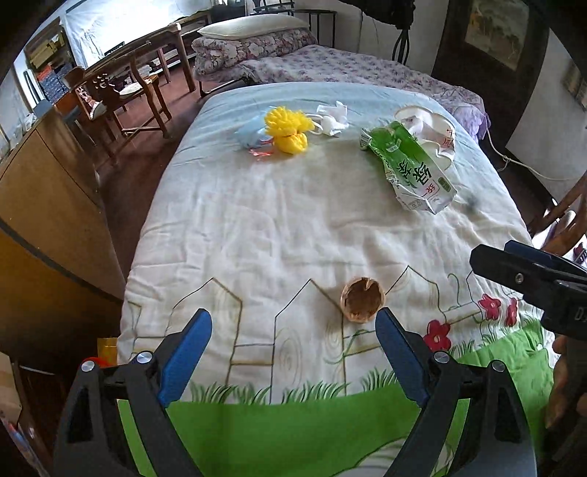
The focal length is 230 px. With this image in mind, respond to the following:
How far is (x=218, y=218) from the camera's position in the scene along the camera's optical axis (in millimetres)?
196

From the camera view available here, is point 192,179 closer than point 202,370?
No

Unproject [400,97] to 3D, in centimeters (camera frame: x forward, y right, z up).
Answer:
(30.2, 18.9, 27.1)

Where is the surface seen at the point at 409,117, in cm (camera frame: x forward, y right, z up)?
(22.0, 14.5, 16.6)

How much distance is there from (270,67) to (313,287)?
44.03 inches

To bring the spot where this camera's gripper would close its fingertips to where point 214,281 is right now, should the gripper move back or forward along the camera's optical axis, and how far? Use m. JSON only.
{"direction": "forward", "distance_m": 0.034}

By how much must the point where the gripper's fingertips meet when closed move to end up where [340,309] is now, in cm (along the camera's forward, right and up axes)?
(2.3, 3.3, -0.7)

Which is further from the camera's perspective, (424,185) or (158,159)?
(158,159)

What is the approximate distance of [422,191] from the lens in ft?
0.606

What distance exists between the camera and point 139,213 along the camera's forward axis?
2.897 ft

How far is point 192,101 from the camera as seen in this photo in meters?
1.385

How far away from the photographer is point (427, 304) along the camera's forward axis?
15.1cm

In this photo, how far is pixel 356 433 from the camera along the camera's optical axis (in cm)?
10.0

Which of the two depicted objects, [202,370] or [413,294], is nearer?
[202,370]

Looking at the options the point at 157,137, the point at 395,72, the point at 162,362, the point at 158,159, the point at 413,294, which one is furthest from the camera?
the point at 157,137

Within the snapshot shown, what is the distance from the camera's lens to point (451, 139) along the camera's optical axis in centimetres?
20.6

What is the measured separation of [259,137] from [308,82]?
0.217 m

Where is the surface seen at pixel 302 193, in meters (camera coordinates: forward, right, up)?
(0.205, 0.007, 0.052)

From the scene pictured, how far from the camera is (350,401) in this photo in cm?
11.4

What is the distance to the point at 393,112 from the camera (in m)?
0.276

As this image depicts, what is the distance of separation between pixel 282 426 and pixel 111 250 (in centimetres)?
102.5

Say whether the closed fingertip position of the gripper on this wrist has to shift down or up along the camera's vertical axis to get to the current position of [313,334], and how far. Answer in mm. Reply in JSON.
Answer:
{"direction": "down", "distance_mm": 22}

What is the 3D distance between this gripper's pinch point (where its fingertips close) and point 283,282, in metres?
0.036

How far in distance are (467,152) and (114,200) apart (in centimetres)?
145.0

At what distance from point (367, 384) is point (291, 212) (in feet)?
0.487

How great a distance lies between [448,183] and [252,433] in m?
0.239

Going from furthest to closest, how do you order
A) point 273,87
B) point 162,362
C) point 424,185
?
point 273,87
point 424,185
point 162,362
